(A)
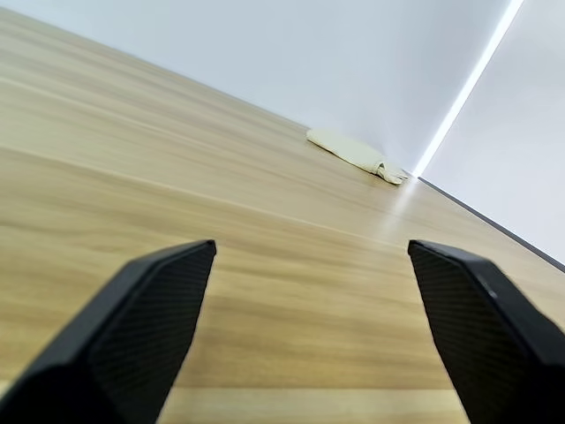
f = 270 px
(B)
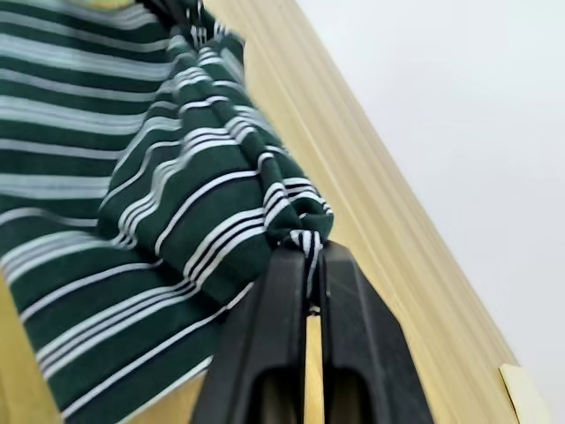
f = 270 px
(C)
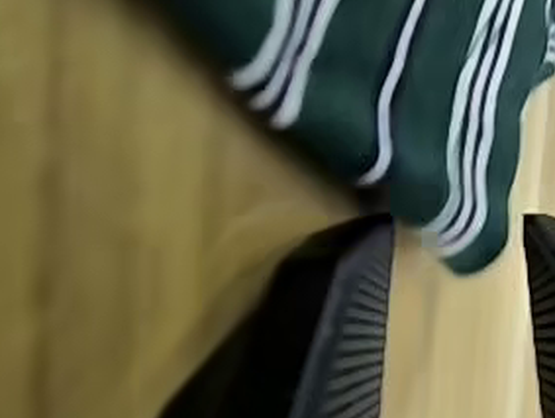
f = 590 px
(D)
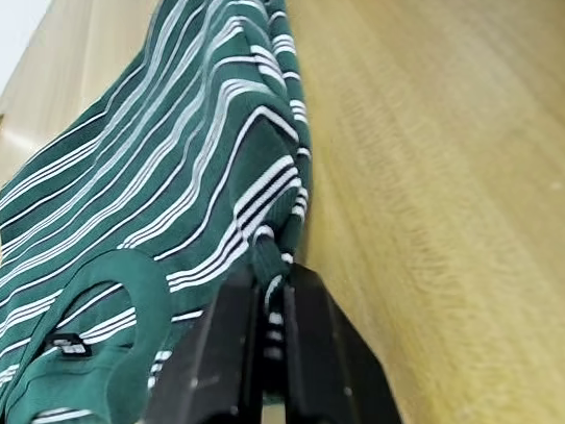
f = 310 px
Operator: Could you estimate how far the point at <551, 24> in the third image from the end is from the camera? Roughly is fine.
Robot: That's 42 cm.
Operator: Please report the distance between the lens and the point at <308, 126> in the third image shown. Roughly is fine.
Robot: 9 cm, roughly.
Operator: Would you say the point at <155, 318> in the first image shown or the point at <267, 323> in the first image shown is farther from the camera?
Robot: Looks like the point at <267, 323> in the first image shown.
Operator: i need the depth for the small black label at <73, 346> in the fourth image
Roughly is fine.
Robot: 14 cm or so.
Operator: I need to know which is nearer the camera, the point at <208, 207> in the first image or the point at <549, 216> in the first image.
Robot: The point at <208, 207> in the first image is closer to the camera.
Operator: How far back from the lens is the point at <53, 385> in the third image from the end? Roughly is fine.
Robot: Estimated at 10 cm.
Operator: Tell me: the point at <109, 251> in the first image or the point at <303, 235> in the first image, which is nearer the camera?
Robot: That would be the point at <109, 251> in the first image.
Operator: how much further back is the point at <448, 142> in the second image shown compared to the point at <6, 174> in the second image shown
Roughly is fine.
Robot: 41 cm.
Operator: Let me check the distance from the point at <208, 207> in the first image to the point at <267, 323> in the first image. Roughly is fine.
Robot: Roughly 10 cm in a straight line.
